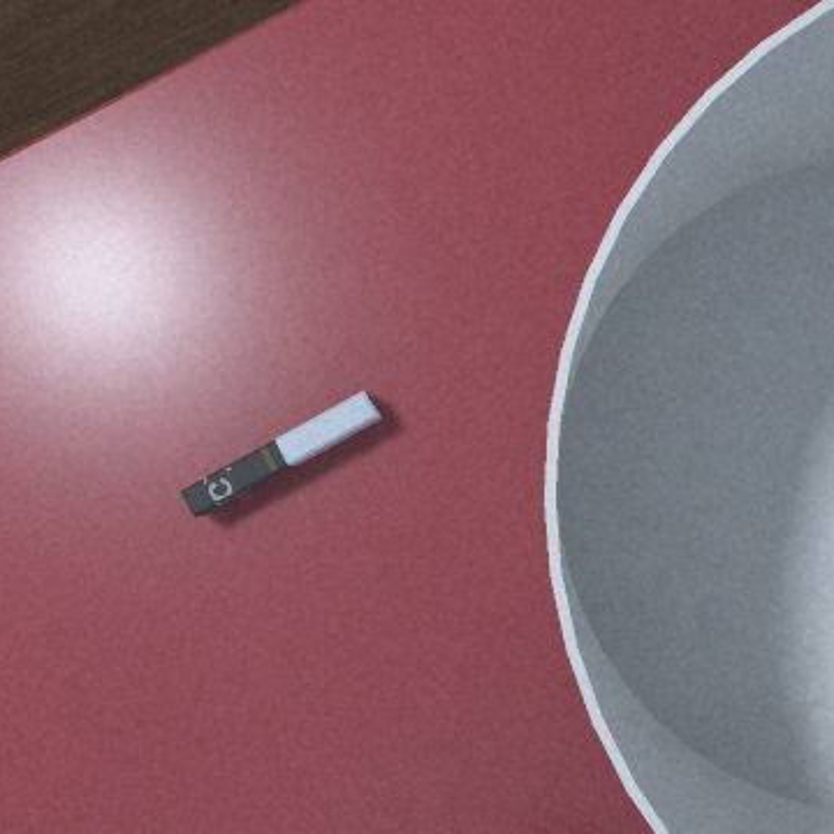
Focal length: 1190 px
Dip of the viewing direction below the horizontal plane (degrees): 86 degrees
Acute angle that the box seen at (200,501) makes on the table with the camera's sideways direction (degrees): 29 degrees
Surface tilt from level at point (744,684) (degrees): 0 degrees
